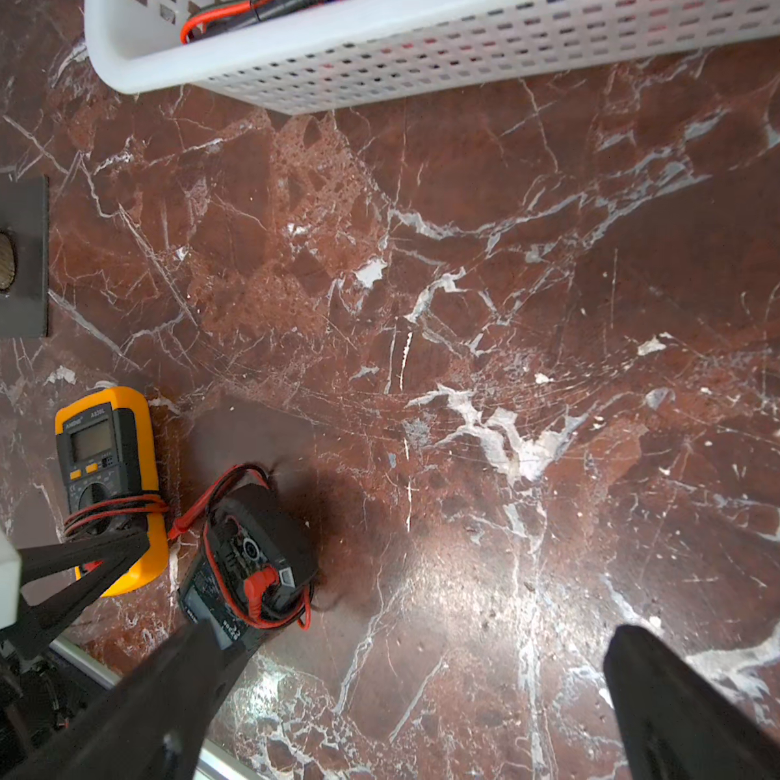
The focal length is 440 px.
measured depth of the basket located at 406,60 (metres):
0.201
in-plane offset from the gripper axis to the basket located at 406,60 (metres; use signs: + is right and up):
[-0.003, 0.125]
